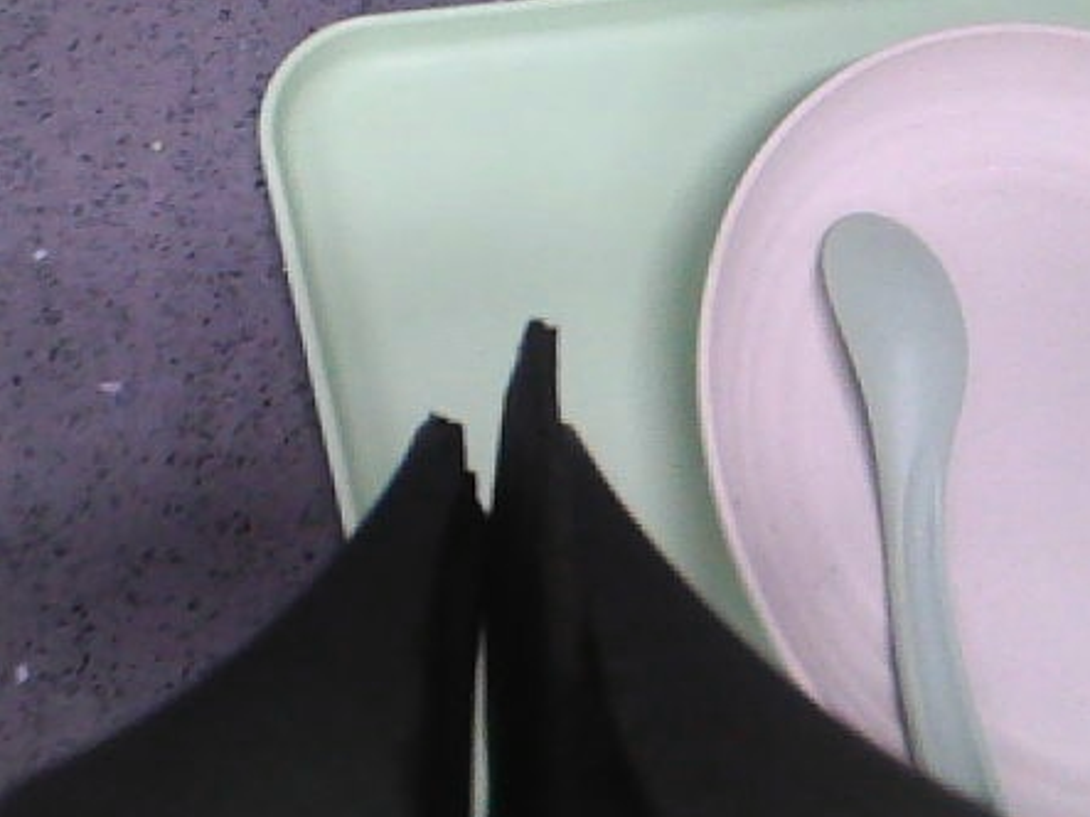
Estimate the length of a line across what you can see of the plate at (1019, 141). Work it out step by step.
Actual span ≈ 18.6 cm
Edges: (997, 25), (997, 769)
Span in pixels = 769 - 25 = 744 px
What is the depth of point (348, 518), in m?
0.256
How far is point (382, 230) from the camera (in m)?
0.297
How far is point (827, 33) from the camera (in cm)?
34.9
